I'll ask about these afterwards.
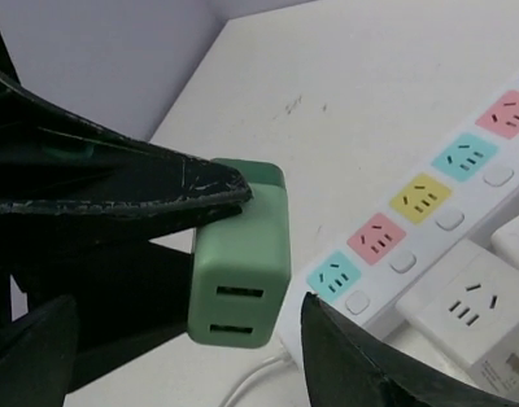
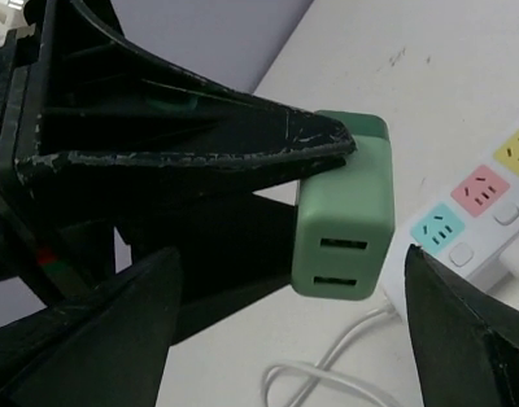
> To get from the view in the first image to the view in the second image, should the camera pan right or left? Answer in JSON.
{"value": "left"}
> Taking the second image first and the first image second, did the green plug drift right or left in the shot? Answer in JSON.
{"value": "left"}
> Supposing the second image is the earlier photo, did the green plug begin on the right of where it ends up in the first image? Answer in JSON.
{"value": "yes"}
